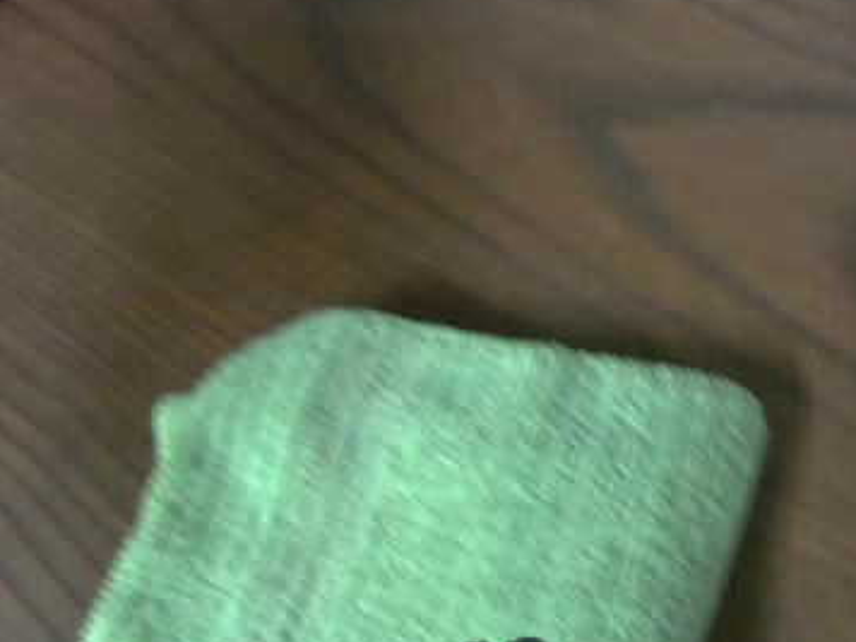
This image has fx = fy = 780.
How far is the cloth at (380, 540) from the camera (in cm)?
20.4
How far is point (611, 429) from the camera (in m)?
0.189
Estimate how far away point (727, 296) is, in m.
0.224
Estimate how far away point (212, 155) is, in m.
0.279
